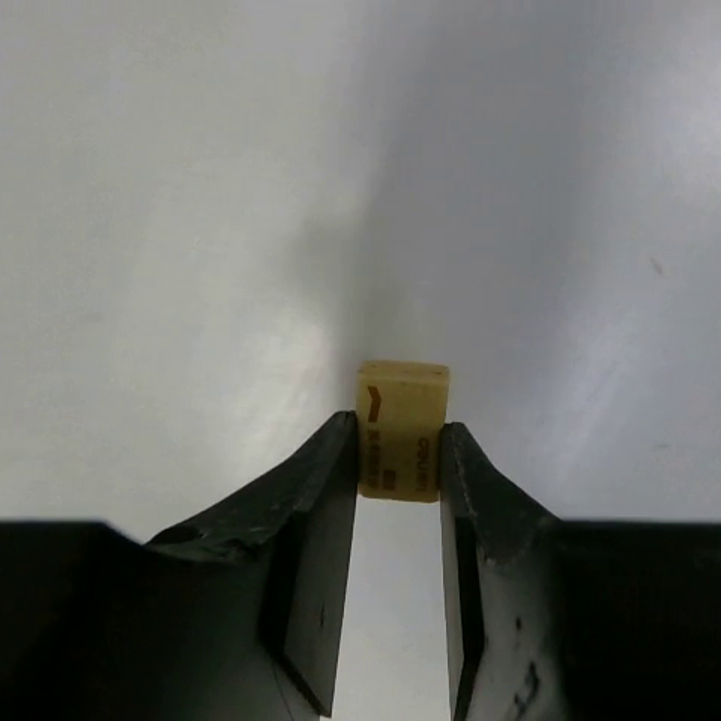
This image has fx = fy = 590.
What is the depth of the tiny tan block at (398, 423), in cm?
15.1
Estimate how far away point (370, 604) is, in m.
0.212
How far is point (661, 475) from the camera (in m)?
0.203
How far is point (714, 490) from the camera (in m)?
0.205
